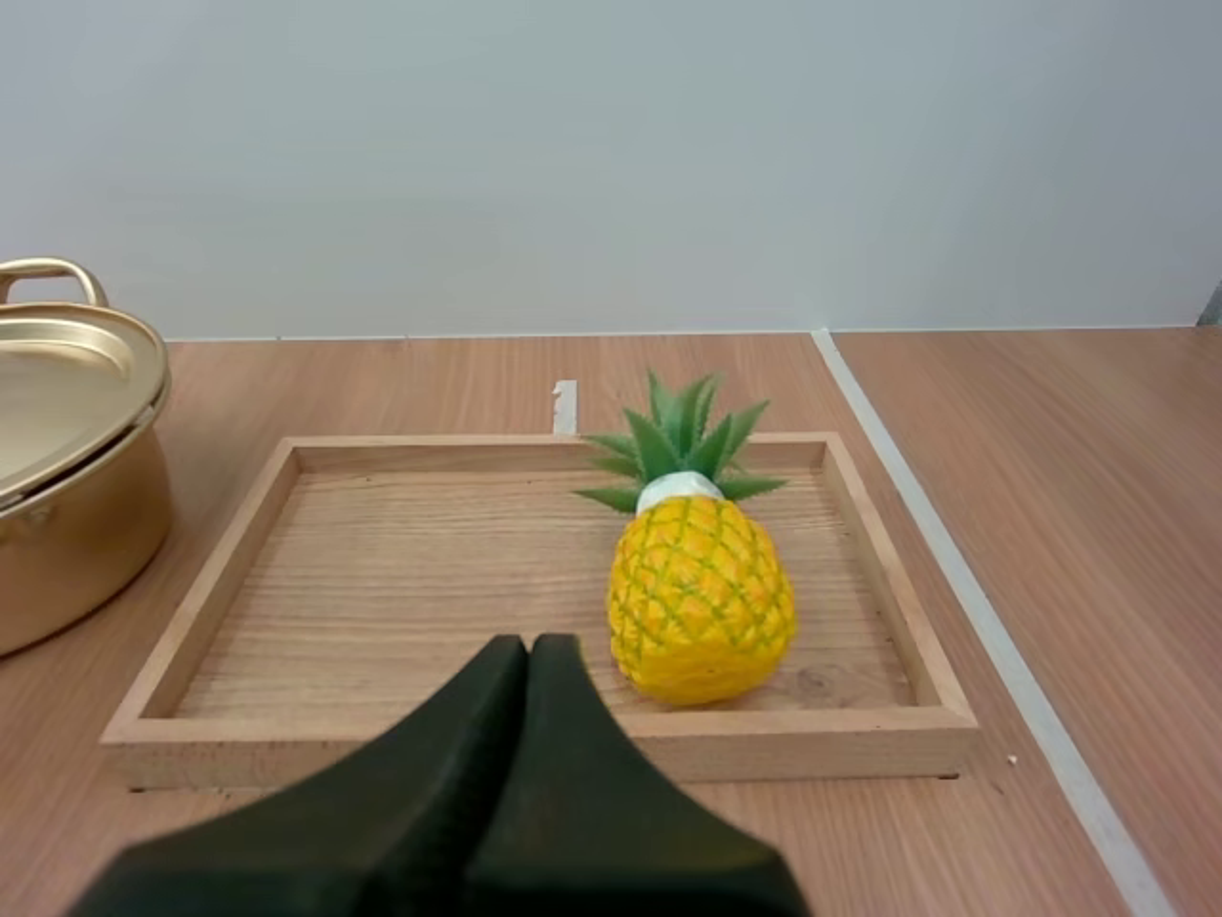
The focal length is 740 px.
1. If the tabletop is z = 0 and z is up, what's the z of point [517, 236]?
6.6 centimeters
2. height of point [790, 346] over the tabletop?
0.0 centimeters
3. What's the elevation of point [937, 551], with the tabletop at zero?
0.0 centimeters
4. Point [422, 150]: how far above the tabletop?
11.6 centimeters
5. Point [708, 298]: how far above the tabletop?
2.4 centimeters
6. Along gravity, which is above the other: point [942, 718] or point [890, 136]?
Point [890, 136]
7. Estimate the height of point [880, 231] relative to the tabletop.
6.7 centimeters
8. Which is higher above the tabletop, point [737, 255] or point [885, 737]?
Point [737, 255]
